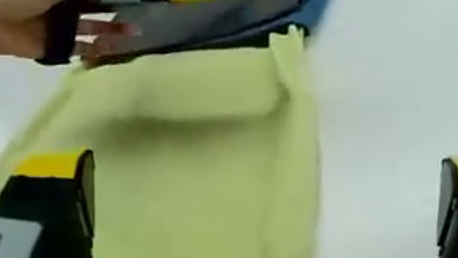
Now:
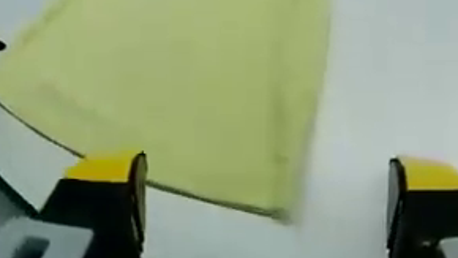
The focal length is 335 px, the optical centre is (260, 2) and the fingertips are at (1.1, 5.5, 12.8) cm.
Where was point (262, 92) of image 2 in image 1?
[253, 234]
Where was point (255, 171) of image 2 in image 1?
out of view
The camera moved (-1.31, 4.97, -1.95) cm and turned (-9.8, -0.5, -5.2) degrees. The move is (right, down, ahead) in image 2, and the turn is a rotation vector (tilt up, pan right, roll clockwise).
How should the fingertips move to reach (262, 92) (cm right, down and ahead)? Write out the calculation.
In image 1: (253, 234)
Lens distortion: too large to triangulate
Depth ≈ 17.0 cm
Right of the camera = (x − centre x) × depth ÷ focal length = (262 − 260) × 17.0 ÷ 335 = 0.1 cm
Down from the camera = (y − centre y) × depth ÷ focal length = (92 − 2) × 17.0 ÷ 335 = 4.6 cm
Offset = (right, down, depth) − fingertips = (0.1, 4.6, 17.0) − (1.1, 5.5, 12.8) = (-1.0, -0.9, 4.2) cm
Between the fingers? no
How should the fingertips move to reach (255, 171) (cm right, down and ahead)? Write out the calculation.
In image 1: out of view, so can't triangulate
Depth ≈ 13.5 cm
Right of the camera ≈ -0.2 cm
Down from the camera ≈ 7.5 cm
Offset = (right, down, depth) − fingertips = (-0.2, 7.5, 13.5) − (1.1, 5.5, 12.8) = (-1.3, 2.0, 0.7) cm
Between the fingers? no
